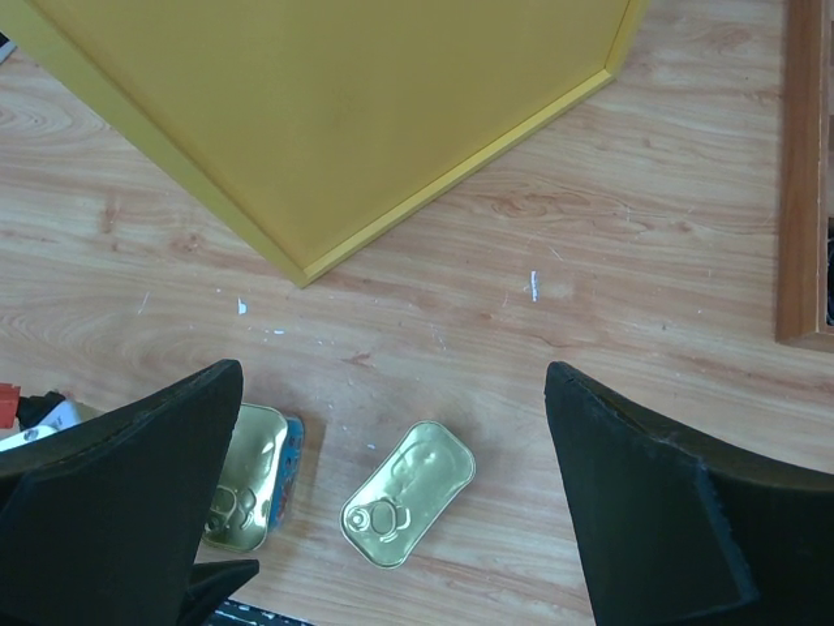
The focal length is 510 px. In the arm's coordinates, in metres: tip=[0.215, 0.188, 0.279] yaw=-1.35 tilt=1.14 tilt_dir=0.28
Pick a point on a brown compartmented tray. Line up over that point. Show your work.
Brown compartmented tray: pixel (803, 326)
Where the gripper would land: (443, 423)
Gap right in the picture ≈ 0.264 m
Gap up in the picture ≈ 0.066 m
Picture right, in the arm's axes = (cos(yaw), sin(yaw)) = (cos(-1.35), sin(-1.35)) = (0.219, -0.976)
Picture up, in the arm's axes = (-sin(yaw), cos(yaw)) = (0.976, 0.219)
Move = gap right × picture right + gap up × picture up = 0.264 × (0.219, -0.976) + 0.066 × (0.976, 0.219) = (0.122, -0.243) m
Goal = tip + move = (0.215, 0.188) + (0.122, -0.243) = (0.337, -0.055) m
Length of the move = √(0.122² + (-0.243)²) = 0.272 m
Lined up to begin with (within 0.02 m)? 0.272 ≥ 0.02, so no
